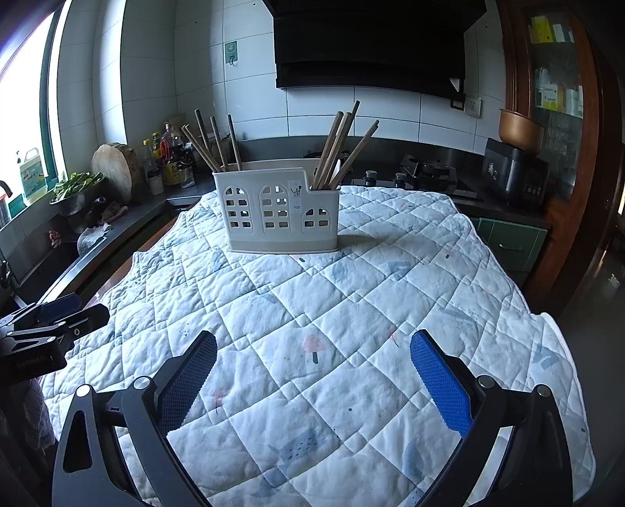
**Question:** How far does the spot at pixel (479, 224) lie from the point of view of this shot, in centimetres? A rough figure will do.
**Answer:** 67 cm.

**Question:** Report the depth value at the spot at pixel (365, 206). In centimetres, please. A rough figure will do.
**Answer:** 55 cm.

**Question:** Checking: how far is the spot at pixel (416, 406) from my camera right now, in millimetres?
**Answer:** 184 mm.

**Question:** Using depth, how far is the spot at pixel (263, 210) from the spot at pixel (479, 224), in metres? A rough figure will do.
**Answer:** 0.73 m.

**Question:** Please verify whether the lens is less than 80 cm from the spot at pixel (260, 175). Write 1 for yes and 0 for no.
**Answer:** 1

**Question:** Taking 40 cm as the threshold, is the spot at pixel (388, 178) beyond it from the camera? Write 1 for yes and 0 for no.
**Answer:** 1

